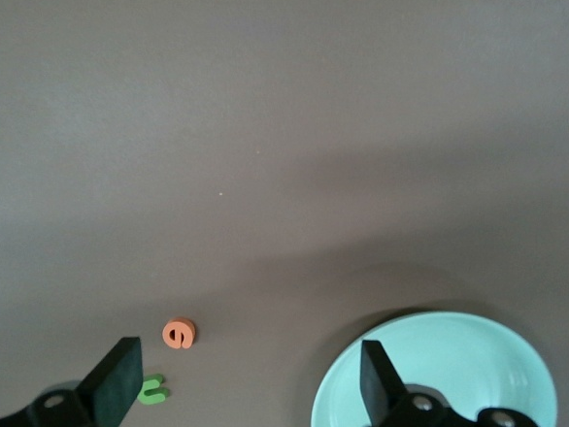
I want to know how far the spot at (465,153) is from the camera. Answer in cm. 28.4 centimetres
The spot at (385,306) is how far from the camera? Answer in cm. 31.1 centimetres
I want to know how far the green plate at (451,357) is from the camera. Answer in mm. 311 millimetres
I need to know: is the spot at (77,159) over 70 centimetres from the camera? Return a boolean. false
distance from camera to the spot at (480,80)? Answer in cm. 27.2 centimetres
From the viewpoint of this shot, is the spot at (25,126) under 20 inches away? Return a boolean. true
